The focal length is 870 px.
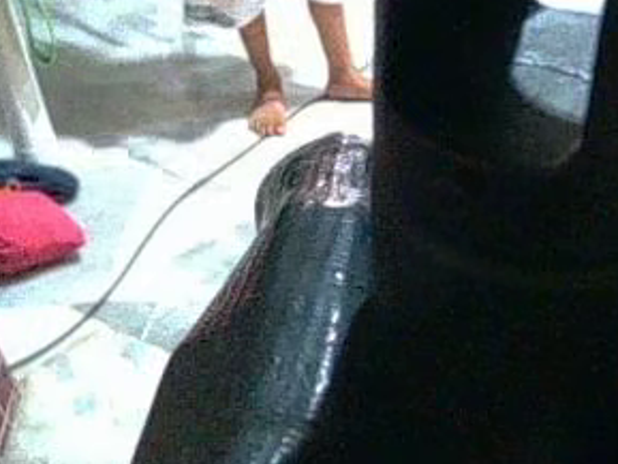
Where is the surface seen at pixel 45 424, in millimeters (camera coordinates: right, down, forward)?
(-305, 222, 1088)

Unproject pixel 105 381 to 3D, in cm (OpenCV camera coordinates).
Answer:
(-24.7, 18.0, 112.8)

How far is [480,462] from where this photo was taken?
0.065 meters

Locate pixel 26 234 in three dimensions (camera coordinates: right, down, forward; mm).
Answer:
(-391, -1, 1266)

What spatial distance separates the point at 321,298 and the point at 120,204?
4.478 feet

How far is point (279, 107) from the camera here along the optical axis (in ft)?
4.994

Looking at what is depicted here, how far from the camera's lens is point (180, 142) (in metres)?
1.512

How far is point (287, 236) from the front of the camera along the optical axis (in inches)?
2.69

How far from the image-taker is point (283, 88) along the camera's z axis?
1.618 metres

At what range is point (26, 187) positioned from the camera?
4.549ft

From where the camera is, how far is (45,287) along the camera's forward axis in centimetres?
126.7

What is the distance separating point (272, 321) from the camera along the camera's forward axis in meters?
0.062

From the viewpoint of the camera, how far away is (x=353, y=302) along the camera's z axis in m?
0.063

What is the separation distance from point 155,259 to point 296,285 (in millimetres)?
1246
